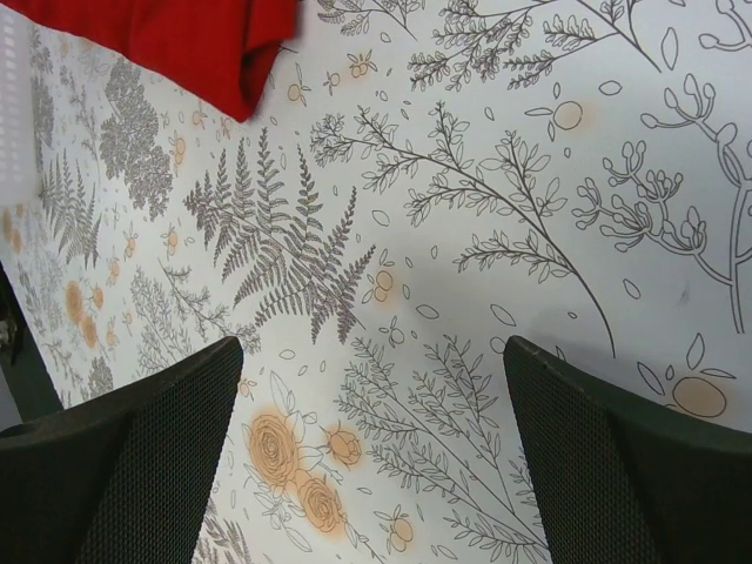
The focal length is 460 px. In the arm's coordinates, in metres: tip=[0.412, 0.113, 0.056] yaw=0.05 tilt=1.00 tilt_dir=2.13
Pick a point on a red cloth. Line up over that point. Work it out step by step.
Red cloth: pixel (213, 46)
Spot straight below the gripper: (439, 331)
Gap right in the image ≈ -0.123 m
Gap up in the image ≈ 0.139 m
Image right, in the arm's axes = (cos(yaw), sin(yaw)) = (cos(0.05), sin(0.05)) = (0.999, 0.050)
Image up, in the arm's axes = (-sin(yaw), cos(yaw)) = (-0.050, 0.999)
Move = gap right × image right + gap up × image up = -0.123 × (0.999, 0.050) + 0.139 × (-0.050, 0.999) = (-0.130, 0.133) m
Target = tip + move = (0.412, 0.113) + (-0.130, 0.133) = (0.282, 0.246) m
Length of the move = √((-0.130)² + 0.133²) = 0.186 m
Lined up already (within 0.02 m)? 0.186 ≥ 0.02, so no
